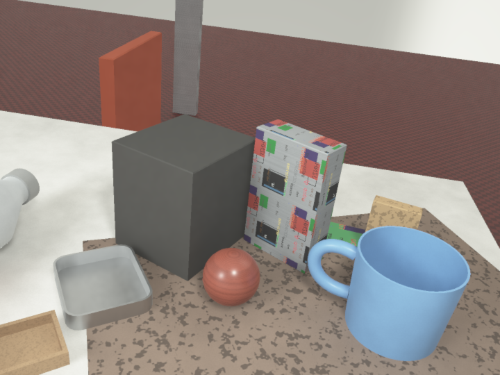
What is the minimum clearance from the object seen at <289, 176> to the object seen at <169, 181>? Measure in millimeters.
3 mm
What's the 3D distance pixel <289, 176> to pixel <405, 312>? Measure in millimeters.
133 mm
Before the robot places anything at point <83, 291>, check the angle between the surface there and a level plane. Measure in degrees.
0 degrees
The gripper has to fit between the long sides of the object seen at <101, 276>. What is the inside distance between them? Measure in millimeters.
57 mm
